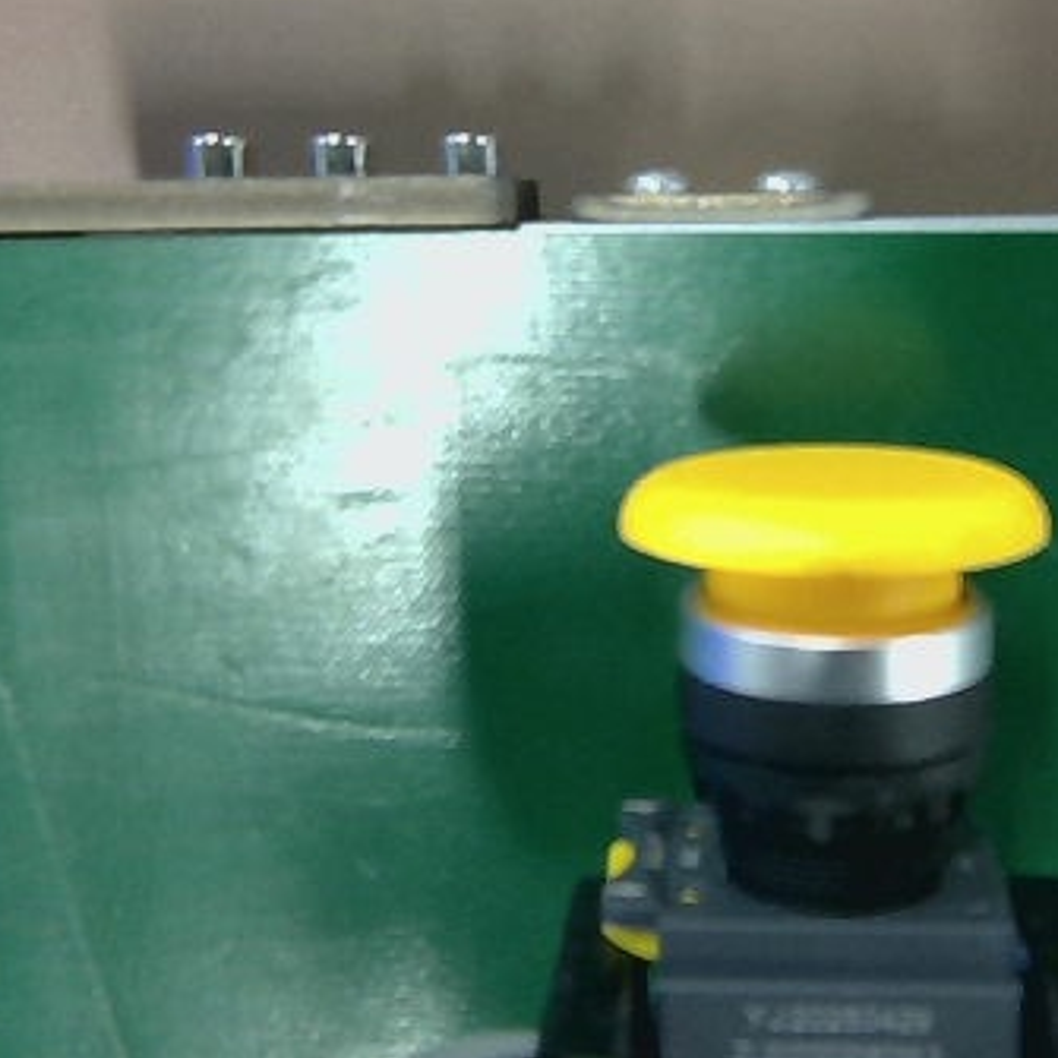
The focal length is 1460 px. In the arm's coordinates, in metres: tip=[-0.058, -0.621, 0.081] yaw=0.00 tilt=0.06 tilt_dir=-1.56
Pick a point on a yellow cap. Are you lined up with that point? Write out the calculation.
Yellow cap: pixel (810, 538)
Spot straight below the gripper: (844, 958)
Gap right in the image ≈ -0.005 m
Gap up in the image ≈ 0.052 m
Image right, in the arm's axes = (cos(yaw), sin(yaw)) = (cos(0.00), sin(0.00)) = (1.000, 0.000)
Image up, in the arm's axes = (-sin(yaw), cos(yaw)) = (0.000, 1.000)
Move = gap right × image right + gap up × image up = -0.005 × (1.000, 0.000) + 0.052 × (0.000, 1.000) = (-0.005, 0.052) m
Target = tip + move = (-0.058, -0.621) + (-0.005, 0.052) = (-0.063, -0.569) m
Length of the move = √((-0.005)² + 0.052²) = 0.052 m
Lined up (within 0.02 m)? 0.052 ≥ 0.02, so no
